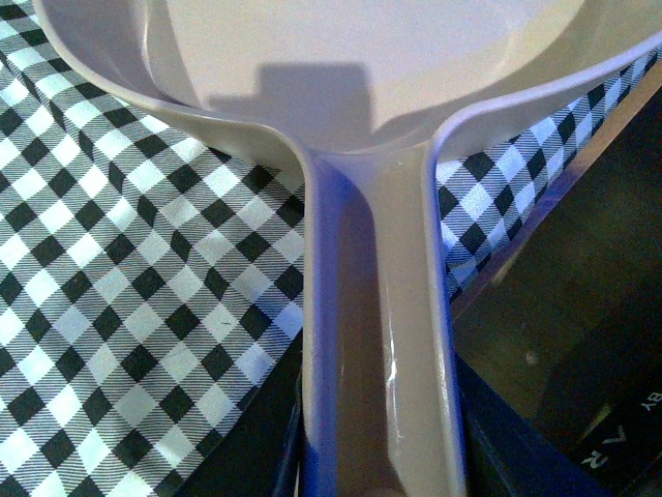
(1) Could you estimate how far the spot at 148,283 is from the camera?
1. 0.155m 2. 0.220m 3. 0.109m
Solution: 1. 0.155m
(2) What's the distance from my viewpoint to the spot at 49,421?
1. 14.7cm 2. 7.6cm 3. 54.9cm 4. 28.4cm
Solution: 1. 14.7cm
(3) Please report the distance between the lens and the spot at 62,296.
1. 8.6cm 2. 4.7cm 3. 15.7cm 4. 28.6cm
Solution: 3. 15.7cm
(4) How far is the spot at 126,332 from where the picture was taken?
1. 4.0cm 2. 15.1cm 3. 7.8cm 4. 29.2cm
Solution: 2. 15.1cm
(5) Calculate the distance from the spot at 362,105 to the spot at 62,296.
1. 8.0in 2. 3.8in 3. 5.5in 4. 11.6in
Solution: 3. 5.5in
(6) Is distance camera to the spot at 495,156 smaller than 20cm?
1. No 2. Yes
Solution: 2. Yes
